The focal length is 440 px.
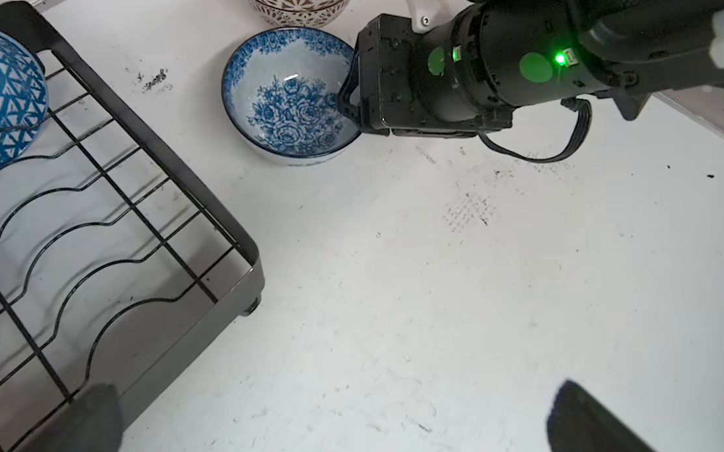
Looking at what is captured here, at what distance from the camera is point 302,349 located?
0.313 meters

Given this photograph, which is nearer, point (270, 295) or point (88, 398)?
point (88, 398)

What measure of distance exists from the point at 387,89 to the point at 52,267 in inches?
9.61

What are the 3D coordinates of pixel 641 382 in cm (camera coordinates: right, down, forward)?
(19.1, 9.8, 34.0)

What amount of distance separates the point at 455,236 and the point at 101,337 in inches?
10.11

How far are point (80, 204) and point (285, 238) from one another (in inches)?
5.80

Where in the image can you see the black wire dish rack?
(141, 134)

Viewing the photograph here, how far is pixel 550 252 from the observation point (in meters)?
0.369

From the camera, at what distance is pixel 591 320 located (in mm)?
352

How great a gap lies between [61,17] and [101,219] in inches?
9.04

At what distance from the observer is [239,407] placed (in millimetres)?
295

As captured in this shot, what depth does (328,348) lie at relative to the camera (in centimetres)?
31.6

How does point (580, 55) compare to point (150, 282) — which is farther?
point (150, 282)

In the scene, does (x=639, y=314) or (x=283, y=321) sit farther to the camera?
(x=639, y=314)

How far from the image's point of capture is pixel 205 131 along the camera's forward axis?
0.364 m

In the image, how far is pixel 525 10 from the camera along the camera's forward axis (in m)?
0.191

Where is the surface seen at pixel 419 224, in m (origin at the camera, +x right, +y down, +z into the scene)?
(0.045, -0.004, 0.361)

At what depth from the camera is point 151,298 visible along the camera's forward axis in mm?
290
